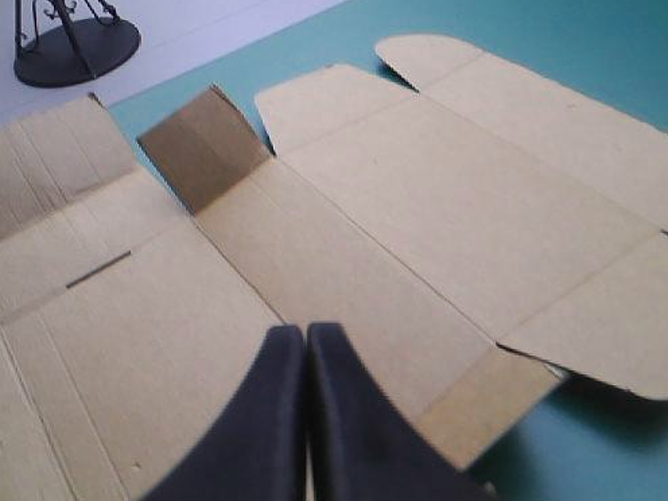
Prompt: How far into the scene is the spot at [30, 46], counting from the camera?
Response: 2382 millimetres

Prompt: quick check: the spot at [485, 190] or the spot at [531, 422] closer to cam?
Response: the spot at [531, 422]

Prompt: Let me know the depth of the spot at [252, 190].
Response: 591 millimetres

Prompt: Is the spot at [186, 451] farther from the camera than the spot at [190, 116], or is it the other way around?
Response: the spot at [190, 116]

